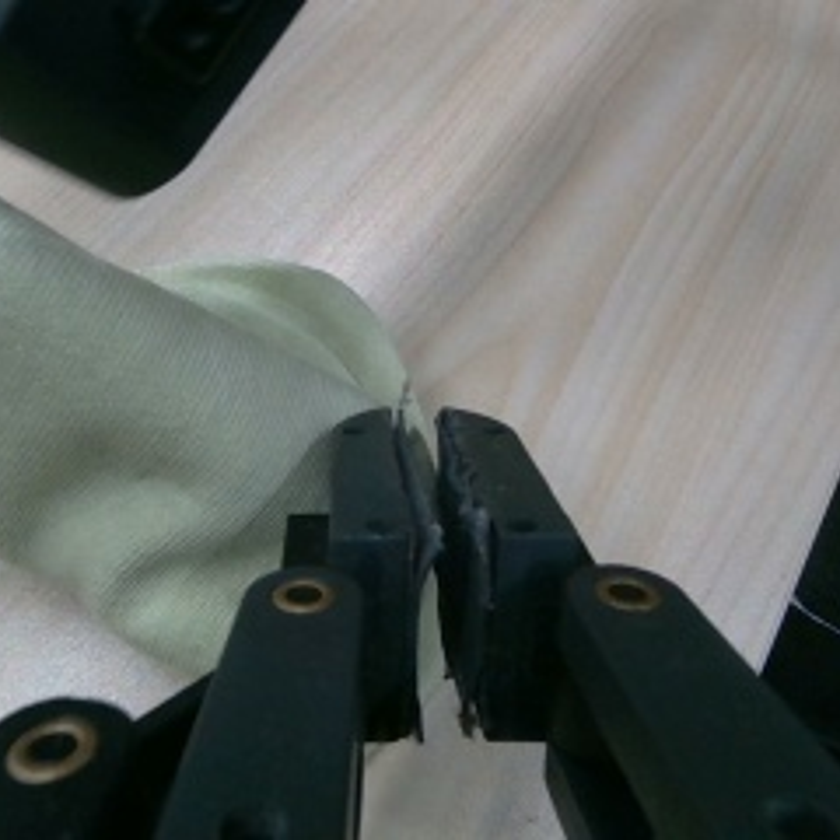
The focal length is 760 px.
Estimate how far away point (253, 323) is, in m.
0.112
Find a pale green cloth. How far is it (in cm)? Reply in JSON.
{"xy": [96, 411], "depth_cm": 10.9}
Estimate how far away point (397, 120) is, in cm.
17.2
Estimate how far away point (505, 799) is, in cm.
11.3
